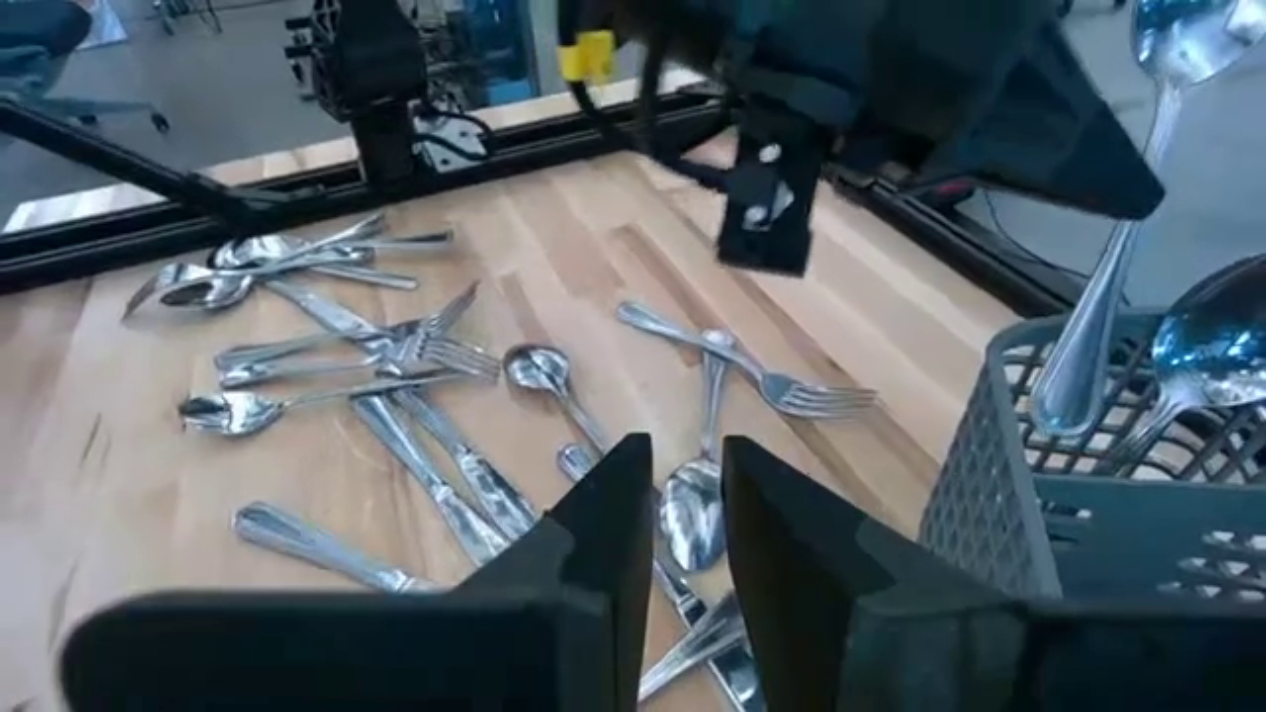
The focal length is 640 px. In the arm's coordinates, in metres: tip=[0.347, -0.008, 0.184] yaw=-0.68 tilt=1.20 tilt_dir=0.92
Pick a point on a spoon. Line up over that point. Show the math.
Spoon: at (689, 511)
Going straight down, the gripper lands: below the picture
Error right in the picture ≈ 0.002 m
Error up in the picture ≈ 0.124 m
Picture right, in the arm's axes = (cos(yaw), sin(yaw)) = (cos(-0.68), sin(-0.68)) = (0.778, -0.629)
Picture up, in the arm's axes = (-sin(yaw), cos(yaw)) = (0.629, 0.778)
Move = error right × picture right + error up × picture up = 0.002 × (0.778, -0.629) + 0.124 × (0.629, 0.778) = (0.080, 0.095) m
New position = tip + move = (0.347, -0.008) + (0.080, 0.095) = (0.427, 0.087) m
Distance to move = √(0.080² + 0.095²) = 0.124 m
Lined up already (within 0.02 m)? 0.124 ≥ 0.02, so no
